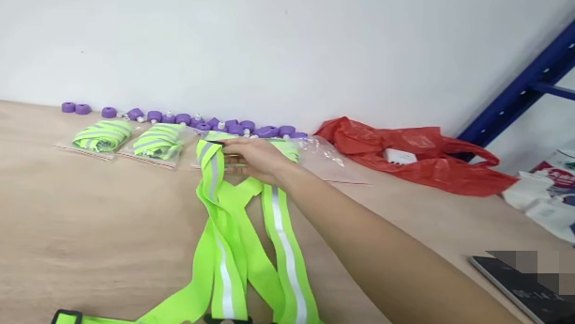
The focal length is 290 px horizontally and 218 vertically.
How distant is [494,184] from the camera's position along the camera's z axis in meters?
0.85

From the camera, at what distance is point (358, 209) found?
14.71 inches

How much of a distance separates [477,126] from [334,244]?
2.270 ft

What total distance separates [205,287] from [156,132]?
1.217 ft

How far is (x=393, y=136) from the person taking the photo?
85.4 centimetres

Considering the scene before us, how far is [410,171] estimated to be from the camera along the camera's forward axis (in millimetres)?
802

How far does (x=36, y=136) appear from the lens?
463 millimetres

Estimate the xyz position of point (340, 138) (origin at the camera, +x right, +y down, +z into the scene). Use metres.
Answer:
(0.109, -0.073, 0.782)

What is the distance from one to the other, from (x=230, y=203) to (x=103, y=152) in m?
0.27

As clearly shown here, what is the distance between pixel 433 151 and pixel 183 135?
1.929 ft

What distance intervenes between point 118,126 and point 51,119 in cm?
18.7

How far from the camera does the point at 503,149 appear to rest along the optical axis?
95.6 centimetres

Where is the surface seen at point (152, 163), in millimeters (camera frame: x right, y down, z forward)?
(-237, 13, 522)

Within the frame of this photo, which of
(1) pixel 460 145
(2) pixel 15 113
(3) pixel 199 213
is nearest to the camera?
(3) pixel 199 213

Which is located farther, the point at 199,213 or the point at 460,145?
the point at 460,145

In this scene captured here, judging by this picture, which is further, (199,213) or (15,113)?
(15,113)

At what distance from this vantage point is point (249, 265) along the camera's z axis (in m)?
0.41

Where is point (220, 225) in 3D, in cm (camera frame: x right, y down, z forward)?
(-9.2, 12.1, 44.2)

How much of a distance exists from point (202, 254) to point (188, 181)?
17.1 cm

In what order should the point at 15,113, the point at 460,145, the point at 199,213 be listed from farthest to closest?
the point at 460,145 → the point at 15,113 → the point at 199,213

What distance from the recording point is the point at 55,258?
0.31m

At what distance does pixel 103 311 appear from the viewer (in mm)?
297
